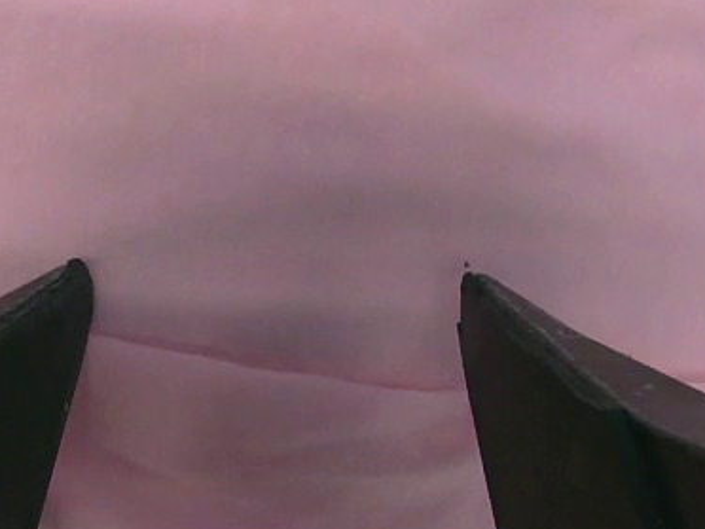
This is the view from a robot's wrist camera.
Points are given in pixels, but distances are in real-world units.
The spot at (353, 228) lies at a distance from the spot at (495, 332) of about 2 inches.
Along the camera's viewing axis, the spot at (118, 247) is 6 inches out.
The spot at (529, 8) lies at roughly 7 inches from the camera.
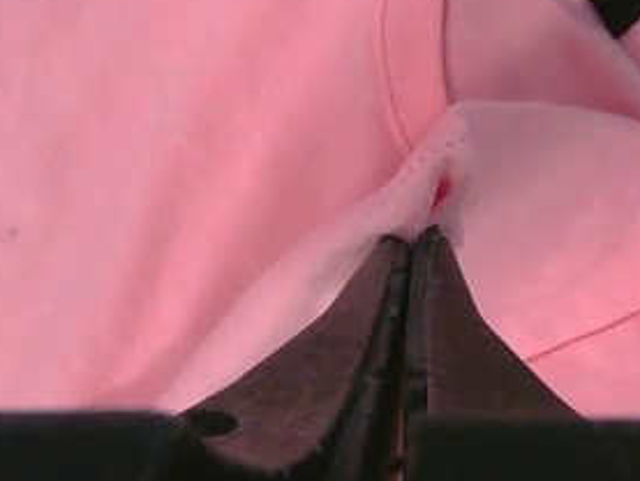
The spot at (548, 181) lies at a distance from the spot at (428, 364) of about 6 inches.
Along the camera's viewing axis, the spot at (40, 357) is 12 inches out.
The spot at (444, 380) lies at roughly 3 inches from the camera.
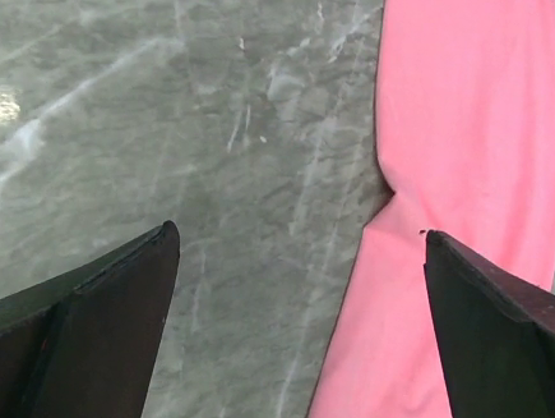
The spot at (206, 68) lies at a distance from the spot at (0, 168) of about 4 inches.
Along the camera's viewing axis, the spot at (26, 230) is 10 inches out.
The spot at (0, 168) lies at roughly 10 inches from the camera.
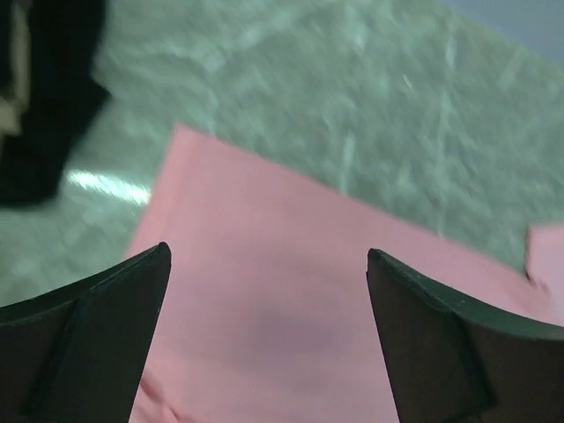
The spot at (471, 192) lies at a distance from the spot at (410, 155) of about 3 inches.
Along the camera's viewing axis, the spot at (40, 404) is 3 inches out.
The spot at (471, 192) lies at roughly 14 inches from the camera.
